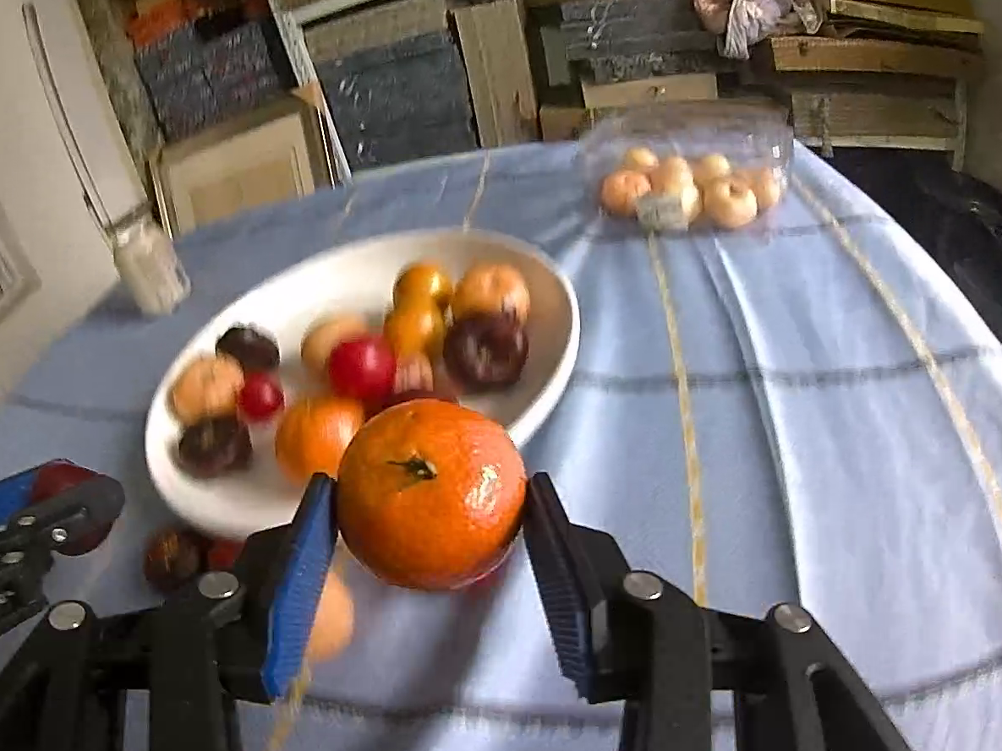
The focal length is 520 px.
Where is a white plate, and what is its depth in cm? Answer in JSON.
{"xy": [353, 276], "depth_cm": 38.3}
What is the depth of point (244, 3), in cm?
132.9
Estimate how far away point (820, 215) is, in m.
0.318
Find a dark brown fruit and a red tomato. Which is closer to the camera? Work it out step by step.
Dark brown fruit: pixel (485, 353), depth: about 25.4 cm
Red tomato: pixel (363, 364), depth: about 22.0 cm
Compare the depths: 22.0 < 25.4
Closer: red tomato
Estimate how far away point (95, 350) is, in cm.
48.4
